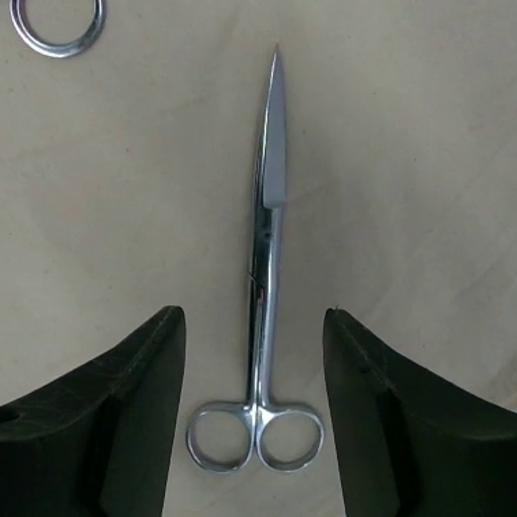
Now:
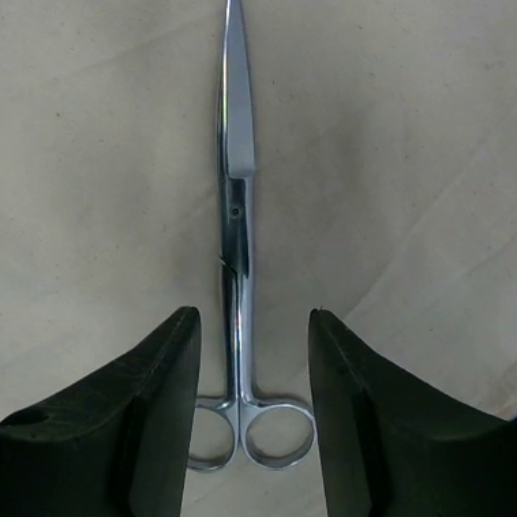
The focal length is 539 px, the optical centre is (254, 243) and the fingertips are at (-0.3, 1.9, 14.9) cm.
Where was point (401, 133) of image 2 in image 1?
[403, 176]
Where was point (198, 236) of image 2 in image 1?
[232, 257]
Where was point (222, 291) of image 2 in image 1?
[248, 306]
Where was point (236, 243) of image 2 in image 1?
[265, 262]
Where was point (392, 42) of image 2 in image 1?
[398, 105]
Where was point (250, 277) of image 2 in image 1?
[274, 293]
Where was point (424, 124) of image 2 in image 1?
[422, 171]
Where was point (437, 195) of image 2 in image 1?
[431, 230]
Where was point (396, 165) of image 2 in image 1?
[398, 204]
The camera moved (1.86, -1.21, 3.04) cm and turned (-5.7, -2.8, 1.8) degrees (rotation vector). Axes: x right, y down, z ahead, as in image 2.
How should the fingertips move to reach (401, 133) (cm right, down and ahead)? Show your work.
Match in image 1: (403, 176)
Lens distortion: small
Corrected for the turn = (403, 176) rotated by (5.7, 2.8, -1.8) degrees = (432, 114)
Shift in x = 432 − 401 = 31 px
Pixels from centre = 432 − 254 = 178 px
Depth = (focal length × move right − pixels from centre × move ahead) ÷ shift = (539 × 1.86 − 178 × 3.04) ÷ 31 = (1002.54 − 541.12) ÷ 31 = 461.42 ÷ 31 = 14.9 cm
Right of the camera = (x − centre x) × depth ÷ focal length = (401 − 254) × 14.9 ÷ 539 = 4.1 cm
Down from the camera = (y − centre y) × depth ÷ focal length = (133 − 243) × 14.9 ÷ 539 = -3.0 cm
Offset = (right, down, depth) − fingertips = (4.1, -3.0, 14.9) − (-0.3, 1.9, 14.9) = (4.4, -4.9, 0.0) cm
Between the fingers? no
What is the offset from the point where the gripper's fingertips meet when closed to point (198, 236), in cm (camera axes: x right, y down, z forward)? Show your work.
Match in image 1: (232, 257)
Lens distortion: small
Corrected for the turn = (232, 257) rotated by (5.7, 2.8, -1.8) degrees = (258, 204)
Shift in x = 258 − 198 = 60 px
Pixels from centre = 258 − 254 = 4 px
Depth = (focal length × move right − pixels from centre × move ahead) ÷ shift = (539 × 1.86 − 4 × 3.04) ÷ 60 = (1002.54 − 12.16) ÷ 60 = 990.38 ÷ 60 = 16.5 cm
Right of the camera = (x − centre x) × depth ÷ focal length = (198 − 254) × 16.5 ÷ 539 = -1.7 cm
Down from the camera = (y − centre y) × depth ÷ focal length = (236 − 243) × 16.5 ÷ 539 = -0.2 cm
Offset = (right, down, depth) − fingertips = (-1.7, -0.2, 16.5) − (-0.3, 1.9, 14.9) = (-1.4, -2.1, 1.6) cm
Between the fingers? no
